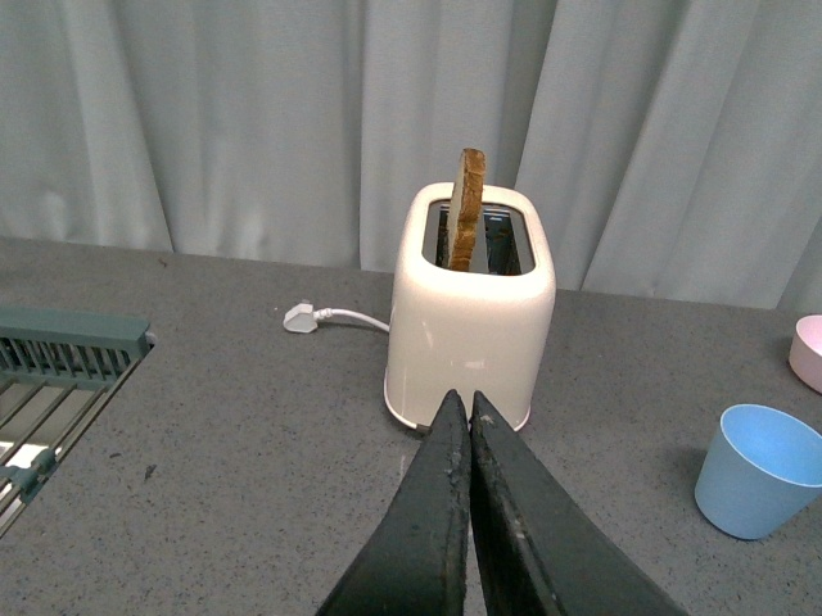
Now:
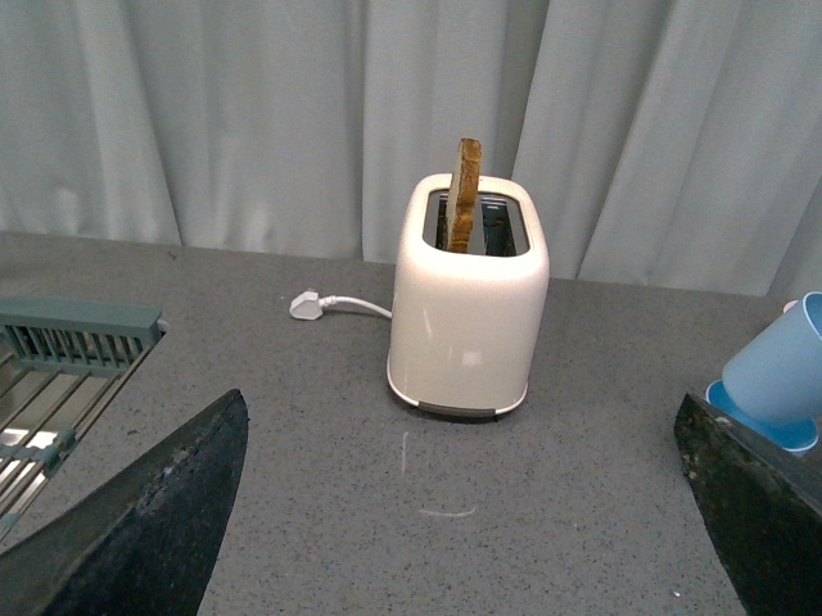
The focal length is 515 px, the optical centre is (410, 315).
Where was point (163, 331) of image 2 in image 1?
[152, 344]
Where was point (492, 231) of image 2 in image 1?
[495, 243]
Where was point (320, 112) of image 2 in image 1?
[316, 116]
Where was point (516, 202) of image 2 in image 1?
[521, 214]
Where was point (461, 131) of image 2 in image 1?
[463, 138]
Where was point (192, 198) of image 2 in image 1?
[183, 203]
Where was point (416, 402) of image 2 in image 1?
[414, 424]
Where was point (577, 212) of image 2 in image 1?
[582, 221]
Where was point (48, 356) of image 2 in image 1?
[32, 368]
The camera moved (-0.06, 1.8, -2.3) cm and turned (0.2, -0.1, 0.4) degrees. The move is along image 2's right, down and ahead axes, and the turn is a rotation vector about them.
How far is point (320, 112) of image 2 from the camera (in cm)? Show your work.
Match in image 1: (316, 116)
Lens distortion: small
Without the rotation = (316, 116) rotated by (-0.2, 0.1, -0.4) degrees = (316, 119)
Parallax in y = 119 - 112 = 7 px, too small to triangulate
Depth ~ 64.3 cm
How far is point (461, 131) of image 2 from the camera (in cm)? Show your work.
Match in image 1: (463, 138)
Lens distortion: small
Without the rotation = (463, 138) rotated by (-0.2, 0.1, -0.4) degrees = (463, 140)
Parallax in y = 140 - 131 = 9 px, too small to triangulate
Depth ~ 63.8 cm
